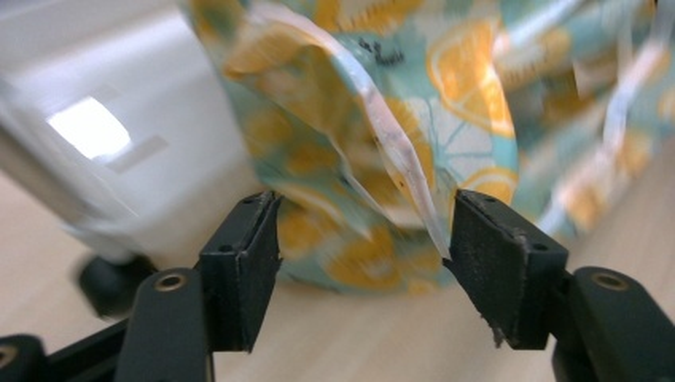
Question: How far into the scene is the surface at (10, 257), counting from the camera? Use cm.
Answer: Its depth is about 20.9 centimeters.

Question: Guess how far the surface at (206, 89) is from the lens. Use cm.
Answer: The depth is 25.0 centimeters.

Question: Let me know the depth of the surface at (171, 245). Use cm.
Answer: I'd estimate 17.6 centimeters.

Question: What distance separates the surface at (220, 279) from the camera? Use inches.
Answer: Maybe 2.8 inches.

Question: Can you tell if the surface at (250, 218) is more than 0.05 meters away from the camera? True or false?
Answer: true

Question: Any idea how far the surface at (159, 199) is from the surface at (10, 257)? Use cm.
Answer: Roughly 10.5 centimeters in a straight line.

